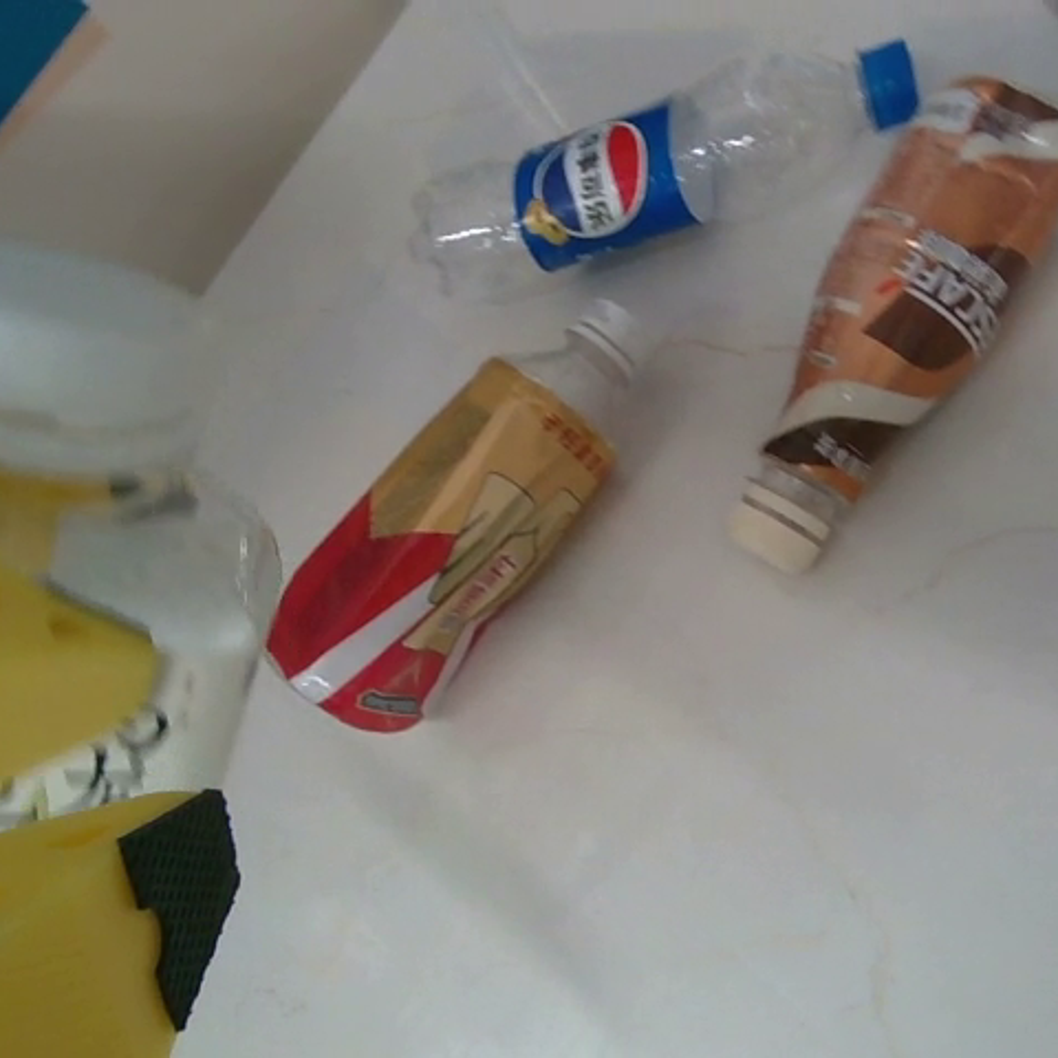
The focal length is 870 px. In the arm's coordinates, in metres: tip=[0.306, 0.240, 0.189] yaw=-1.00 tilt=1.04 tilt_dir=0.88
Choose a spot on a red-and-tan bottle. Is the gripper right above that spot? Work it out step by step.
Red-and-tan bottle: at (459, 532)
Where the gripper would land: (943, 934)
Offset right in the image ≈ -0.134 m
Offset up in the image ≈ 0.126 m
Image right, in the arm's axes = (cos(yaw), sin(yaw)) = (cos(-1.00), sin(-1.00)) = (0.540, -0.841)
Image up, in the arm's axes = (-sin(yaw), cos(yaw)) = (0.841, 0.540)
Move = offset right · image right + offset up · image up = -0.134 · (0.540, -0.841) + 0.126 · (0.841, 0.540) = (0.034, 0.181) m
Goal = tip + move = (0.306, 0.240) + (0.034, 0.181) = (0.340, 0.421) m
Distance to move = √(0.034² + 0.181²) = 0.184 m
Lined up (within 0.02 m)? 0.184 ≥ 0.02, so no
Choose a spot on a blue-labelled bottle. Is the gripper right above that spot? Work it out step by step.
Blue-labelled bottle: at (605, 179)
Where the gripper would land: (943, 934)
Offset right in the image ≈ -0.085 m
Offset up in the image ≈ 0.283 m
Image right, in the arm's axes = (cos(yaw), sin(yaw)) = (cos(-1.00), sin(-1.00)) = (0.540, -0.841)
Image up, in the arm's axes = (-sin(yaw), cos(yaw)) = (0.841, 0.540)
Move = offset right · image right + offset up · image up = -0.085 · (0.540, -0.841) + 0.283 · (0.841, 0.540) = (0.192, 0.224) m
Goal = tip + move = (0.306, 0.240) + (0.192, 0.224) = (0.498, 0.464) m
Distance to move = √(0.192² + 0.224²) = 0.295 m
Lined up (within 0.02 m)? 0.295 ≥ 0.02, so no
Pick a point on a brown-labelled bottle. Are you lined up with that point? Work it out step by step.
Brown-labelled bottle: at (922, 265)
Where the gripper would land: (943, 934)
Offset right in the image ≈ 0.030 m (as if seen from straight overhead; perspective puts the point's pixel left of the landing spot)
Offset up in the image ≈ 0.180 m
Image right, in the arm's axes = (cos(yaw), sin(yaw)) = (cos(-1.00), sin(-1.00)) = (0.540, -0.841)
Image up, in the arm's axes = (-sin(yaw), cos(yaw)) = (0.841, 0.540)
Move = offset right · image right + offset up · image up = 0.030 · (0.540, -0.841) + 0.180 · (0.841, 0.540) = (0.168, 0.072) m
Goal = tip + move = (0.306, 0.240) + (0.168, 0.072) = (0.474, 0.312) m
Distance to move = √(0.168² + 0.072²) = 0.183 m
Lined up (within 0.02 m)? 0.183 ≥ 0.02, so no
